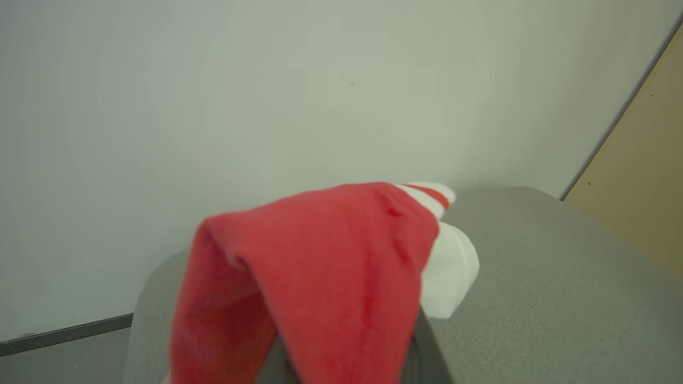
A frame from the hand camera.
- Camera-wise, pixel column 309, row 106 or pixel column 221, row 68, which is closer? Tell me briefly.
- Pixel column 221, row 68 is closer to the camera.
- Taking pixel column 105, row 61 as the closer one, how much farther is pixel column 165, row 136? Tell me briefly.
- Roughly 3 inches.
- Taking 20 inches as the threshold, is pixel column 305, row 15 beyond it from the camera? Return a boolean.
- False
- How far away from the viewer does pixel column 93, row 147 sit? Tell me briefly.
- The depth is 15 inches.
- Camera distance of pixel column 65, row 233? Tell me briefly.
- Looks like 18 inches.
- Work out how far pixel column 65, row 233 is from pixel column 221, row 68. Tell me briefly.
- Approximately 16 inches.
